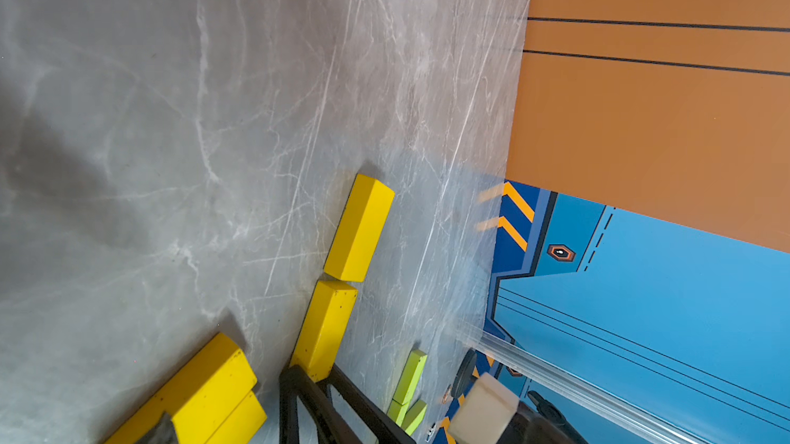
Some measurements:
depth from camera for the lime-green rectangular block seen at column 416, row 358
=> approximately 43 centimeters
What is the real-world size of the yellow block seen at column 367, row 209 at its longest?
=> approximately 6 centimeters
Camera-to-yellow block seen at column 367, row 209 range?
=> approximately 21 centimeters
